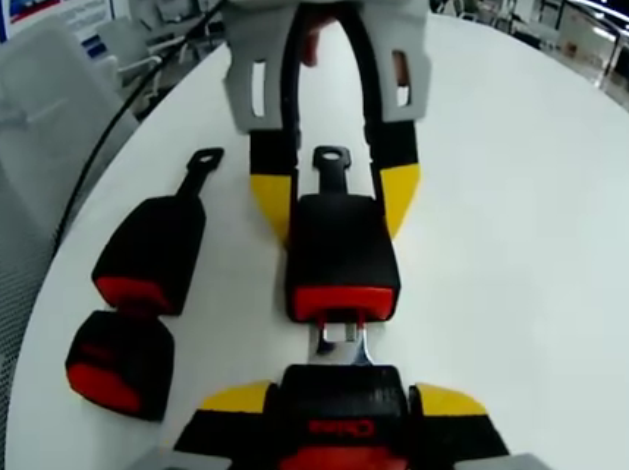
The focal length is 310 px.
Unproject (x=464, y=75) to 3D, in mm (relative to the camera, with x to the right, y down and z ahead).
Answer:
(243, -270, 424)

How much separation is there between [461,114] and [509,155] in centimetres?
8.4

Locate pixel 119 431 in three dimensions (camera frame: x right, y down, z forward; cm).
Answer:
(-9.7, 9.3, 10.6)

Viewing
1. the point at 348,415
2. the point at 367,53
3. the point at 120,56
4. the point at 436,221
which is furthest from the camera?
the point at 120,56

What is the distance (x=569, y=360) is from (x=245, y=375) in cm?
17.8

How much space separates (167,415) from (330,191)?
15.7 centimetres

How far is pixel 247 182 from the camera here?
0.222 metres

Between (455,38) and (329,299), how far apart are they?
2.905 feet

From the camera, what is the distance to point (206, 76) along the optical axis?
0.403m

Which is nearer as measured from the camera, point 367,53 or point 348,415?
point 348,415

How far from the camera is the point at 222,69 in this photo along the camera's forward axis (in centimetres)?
42.2

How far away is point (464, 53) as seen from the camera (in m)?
0.550

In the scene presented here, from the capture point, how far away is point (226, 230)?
0.190m

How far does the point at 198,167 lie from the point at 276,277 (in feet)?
0.406

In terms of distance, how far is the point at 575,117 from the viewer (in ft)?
1.223

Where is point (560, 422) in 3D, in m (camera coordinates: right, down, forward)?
(0.126, 0.096, 0.099)

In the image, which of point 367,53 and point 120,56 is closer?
point 367,53

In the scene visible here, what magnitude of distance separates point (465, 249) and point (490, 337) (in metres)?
0.060

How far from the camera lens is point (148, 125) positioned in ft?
1.005

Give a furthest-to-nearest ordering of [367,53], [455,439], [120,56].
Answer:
1. [120,56]
2. [367,53]
3. [455,439]

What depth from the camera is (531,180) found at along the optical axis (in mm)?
231

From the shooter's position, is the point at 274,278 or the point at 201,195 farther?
the point at 201,195

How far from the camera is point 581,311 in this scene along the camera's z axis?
142mm
